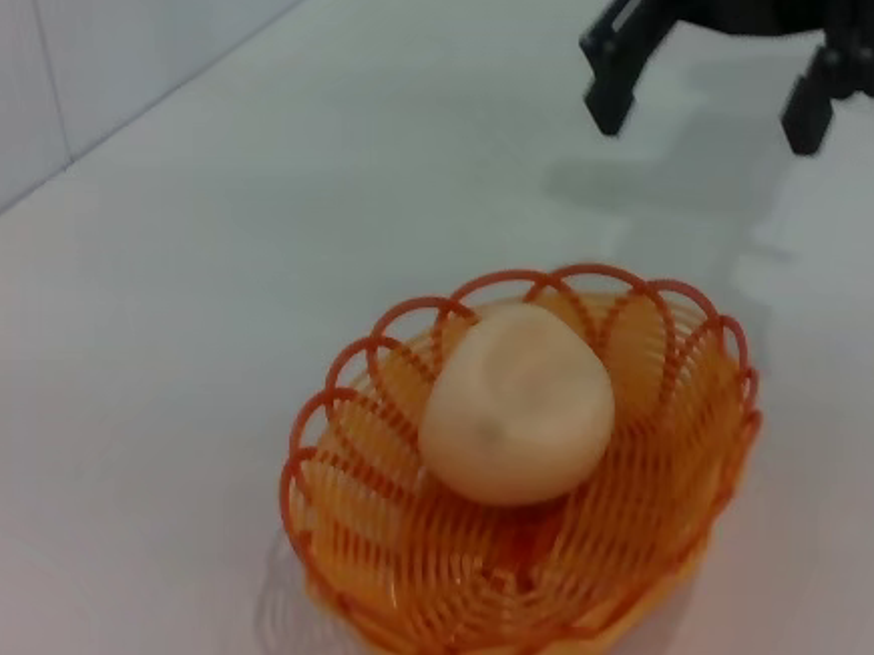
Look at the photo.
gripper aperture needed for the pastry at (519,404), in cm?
5.6 cm or so.
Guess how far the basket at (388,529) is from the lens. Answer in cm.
I'd estimate 36.4 cm.
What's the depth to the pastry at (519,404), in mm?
372 mm, roughly.
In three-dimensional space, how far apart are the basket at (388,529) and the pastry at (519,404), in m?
approx 0.054 m
